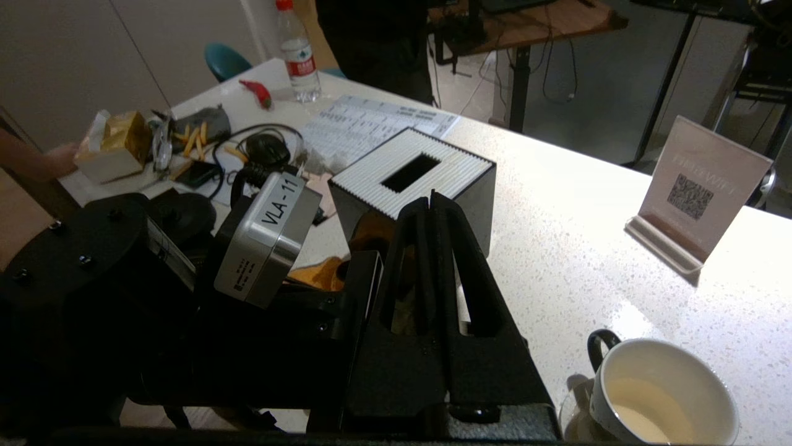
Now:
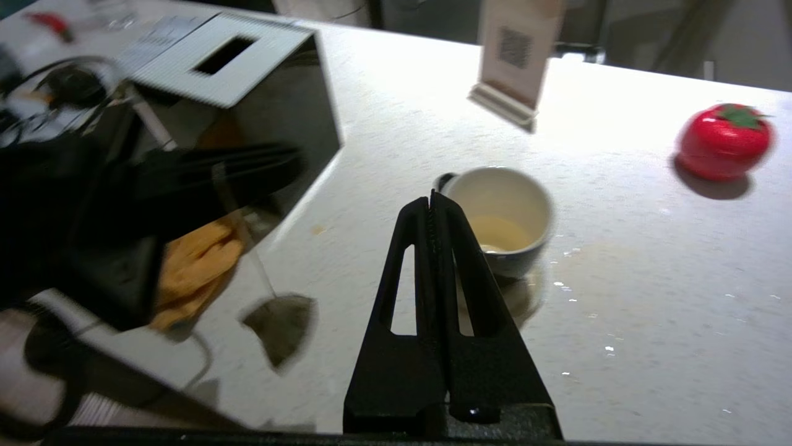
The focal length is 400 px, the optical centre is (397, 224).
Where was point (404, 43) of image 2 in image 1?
[560, 157]
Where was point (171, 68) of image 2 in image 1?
[366, 177]
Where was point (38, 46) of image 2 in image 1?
[243, 108]
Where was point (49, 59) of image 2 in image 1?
[250, 121]
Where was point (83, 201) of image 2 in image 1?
[343, 369]
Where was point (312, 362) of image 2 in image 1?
out of view
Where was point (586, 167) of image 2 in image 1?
[762, 344]
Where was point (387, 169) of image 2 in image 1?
[530, 291]
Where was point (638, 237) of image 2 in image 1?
out of view
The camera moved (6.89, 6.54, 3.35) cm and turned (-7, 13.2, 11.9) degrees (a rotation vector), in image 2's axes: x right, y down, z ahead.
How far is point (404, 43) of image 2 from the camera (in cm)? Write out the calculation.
Match in image 1: (560, 157)
Lens distortion: small
With the camera's turn undone = (560, 157) rotated by (7, -13.2, -11.9) degrees = (443, 89)
Parallax in y = 89 - 43 = 46 px
Pixels from centre = 89 - 224 = -135 px
Depth = (focal length × move down - pixels from centre × move ahead) / parallax = (400 × 6.54 - (-135) × 3.35) / 46 = (2616 - (-452.25)) / 46 = 3068.25 / 46 = 66.7 cm
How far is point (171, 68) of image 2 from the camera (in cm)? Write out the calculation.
Match in image 1: (366, 177)
Lens distortion: small
With the camera's turn undone = (366, 177) rotated by (7, -13.2, -11.9) degrees = (253, 141)
Parallax in x = 253 - 171 = 82 px
Pixels from centre = 253 - 397 = -144 px
Depth = (focal length × move right - pixels from centre × move ahead) / parallax = (400 × 6.89 - (-144) × 3.35) / 82 = (2756 - (-482.4)) / 82 = 3238.4 / 82 = 39.5 cm
